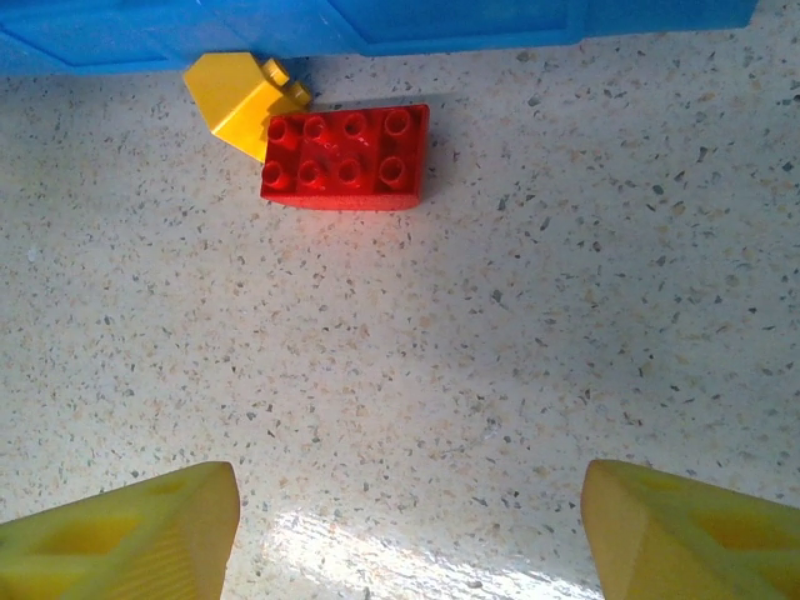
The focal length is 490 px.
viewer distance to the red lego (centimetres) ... 17.2
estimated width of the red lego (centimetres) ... 3.4
